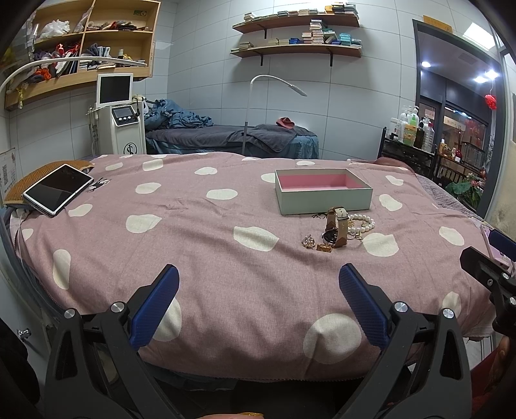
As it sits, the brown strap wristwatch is 6.1 centimetres tall.
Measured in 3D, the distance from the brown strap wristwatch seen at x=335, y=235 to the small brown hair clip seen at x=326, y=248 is 3.7 centimetres.
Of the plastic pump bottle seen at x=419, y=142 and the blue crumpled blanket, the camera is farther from the blue crumpled blanket.
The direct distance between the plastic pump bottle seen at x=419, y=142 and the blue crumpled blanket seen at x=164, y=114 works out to 214.5 centimetres.
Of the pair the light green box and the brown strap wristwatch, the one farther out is the light green box.
